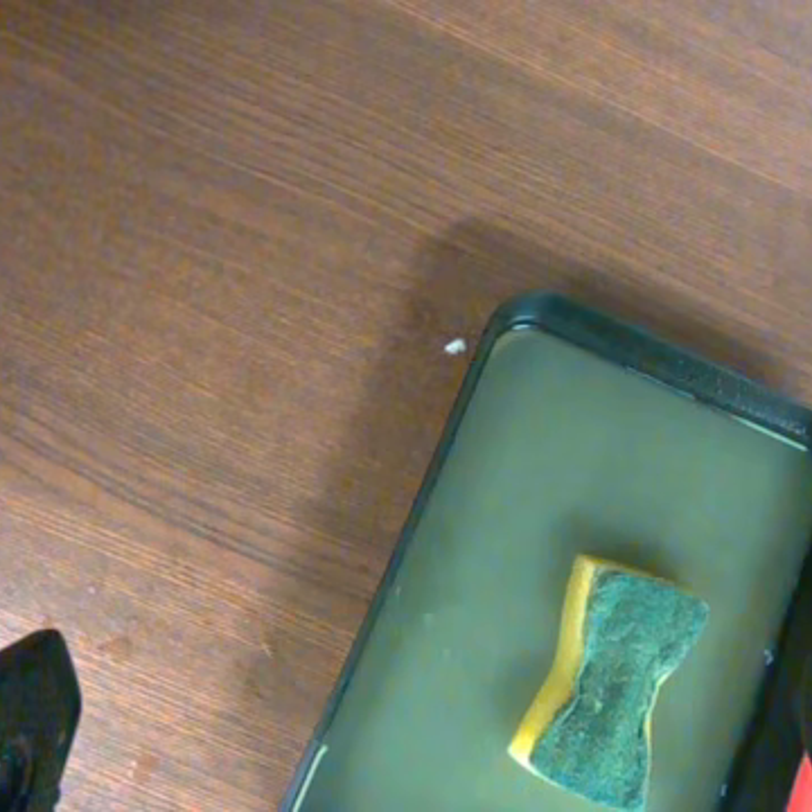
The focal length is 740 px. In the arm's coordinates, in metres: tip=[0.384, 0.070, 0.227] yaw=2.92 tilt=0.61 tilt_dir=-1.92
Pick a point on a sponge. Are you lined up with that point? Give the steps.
Sponge: pixel (632, 621)
Where the gripper would land if it went straight down: (397, 561)
Error right in the picture: about 0.055 m
Error up in the picture: about -0.006 m
Picture right, in the arm's axes = (cos(yaw), sin(yaw)) = (cos(2.92), sin(2.92)) = (-0.976, 0.220)
Picture up, in the arm's axes = (-sin(yaw), cos(yaw)) = (-0.220, -0.976)
Move = error right * picture right + error up * picture up = 0.055 * (-0.976, 0.220) + (-0.006) * (-0.220, -0.976) = (-0.052, 0.018) m
Target = tip + move = (0.384, 0.070) + (-0.052, 0.018) = (0.332, 0.088) m
Length of the move = sqrt((-0.052)^2 + 0.018^2) = 0.055 m
Lined up (within 0.02 m)? 0.055 >= 0.02, so no
